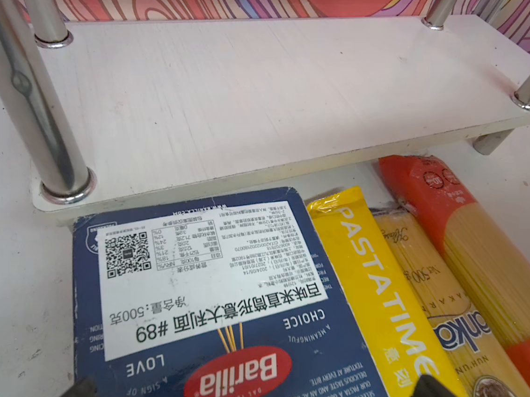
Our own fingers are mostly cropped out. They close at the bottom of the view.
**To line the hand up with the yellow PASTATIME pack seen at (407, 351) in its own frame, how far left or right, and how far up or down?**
You'd move 3.9 inches to the right and 2.9 inches down.

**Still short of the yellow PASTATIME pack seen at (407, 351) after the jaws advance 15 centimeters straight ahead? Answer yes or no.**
No

